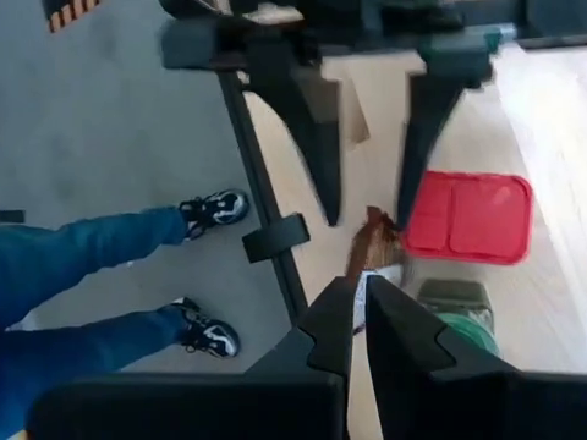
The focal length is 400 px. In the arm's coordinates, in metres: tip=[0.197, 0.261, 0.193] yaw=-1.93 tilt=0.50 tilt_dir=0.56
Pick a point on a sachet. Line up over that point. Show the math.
Sachet: pixel (372, 240)
Spot straight below the gripper: (423, 244)
Error right in the image ≈ -0.022 m
Error up in the image ≈ 0.004 m
Image right, in the arm's axes = (cos(yaw), sin(yaw)) = (cos(-1.93), sin(-1.93)) = (-0.352, -0.936)
Image up, in the arm's axes = (-sin(yaw), cos(yaw)) = (0.936, -0.352)
Move = error right × image right + error up × image up = -0.022 × (-0.352, -0.936) + 0.004 × (0.936, -0.352) = (0.011, 0.019) m
New position = tip + move = (0.197, 0.261) + (0.011, 0.019) = (0.208, 0.280) m
Length of the move = √(0.011² + 0.019²) = 0.022 m
Already lined up (within 0.02 m)? 0.022 ≥ 0.02, so no
